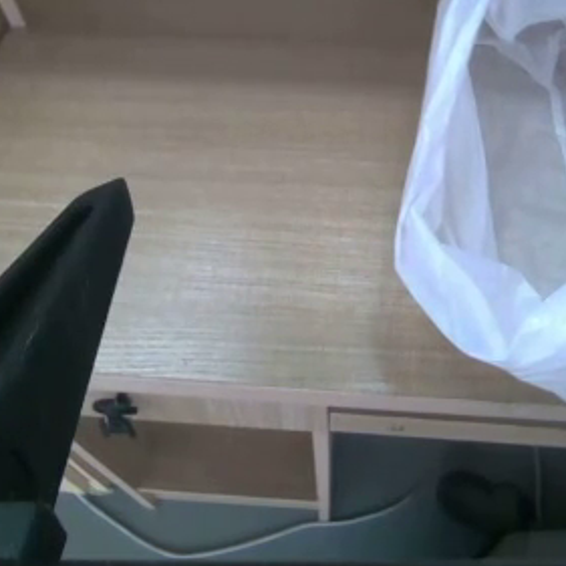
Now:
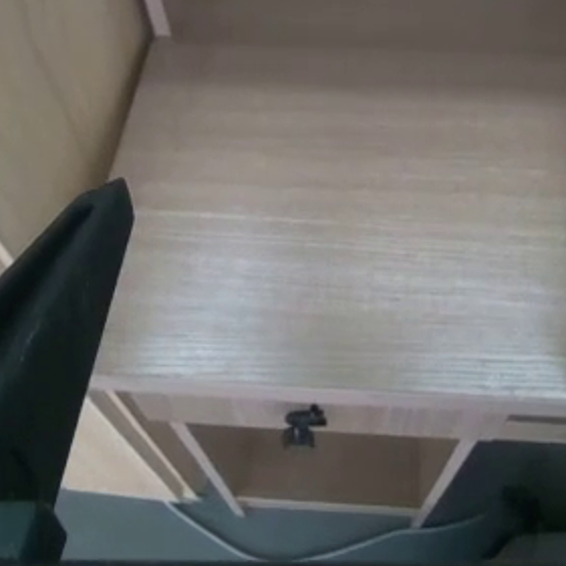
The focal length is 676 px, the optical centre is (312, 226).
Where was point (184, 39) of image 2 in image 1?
[39, 30]
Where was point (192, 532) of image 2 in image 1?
[103, 524]
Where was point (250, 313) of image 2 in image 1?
hidden
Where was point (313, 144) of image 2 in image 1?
[147, 134]
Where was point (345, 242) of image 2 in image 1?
[161, 232]
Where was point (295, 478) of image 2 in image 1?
[198, 471]
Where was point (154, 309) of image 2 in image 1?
out of view
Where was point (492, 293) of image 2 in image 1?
[299, 283]
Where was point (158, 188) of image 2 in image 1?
out of view
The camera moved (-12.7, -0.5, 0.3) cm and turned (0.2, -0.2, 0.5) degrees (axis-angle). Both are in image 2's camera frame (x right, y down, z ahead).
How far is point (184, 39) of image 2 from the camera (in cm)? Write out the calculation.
Same point in image 1: (39, 30)
Lens distortion: small
With the camera's turn undone = (39, 30) rotated by (-0.2, 0.2, -0.5) degrees = (40, 35)
Parallax in x = 40 − 184 = -144 px
Pixels from centre = 40 − 312 = -272 px
Depth = (focal length × move right − pixels from centre × move ahead) ÷ parallax = (676 × (-12.7) − (-272) × 0.3) ÷ (-144) = (-8585.2 − (-81.6)) ÷ (-144) = -8503.6 ÷ (-144) = 59.1 cm
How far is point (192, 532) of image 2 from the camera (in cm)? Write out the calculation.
Same point in image 1: (103, 524)
Lens distortion: small
With the camera's turn undone = (103, 524) rotated by (-0.2, 0.2, -0.5) degrees = (108, 528)
Parallax in x = 108 − 192 = -84 px
Pixels from centre = 108 − 312 = -204 px
Depth = (focal length × move right − pixels from centre × move ahead) ÷ parallax = (676 × (-12.7) − (-204) × 0.3) ÷ (-84) = (-8585.2 − (-61.2)) ÷ (-84) = -8524 ÷ (-84) = 101.5 cm
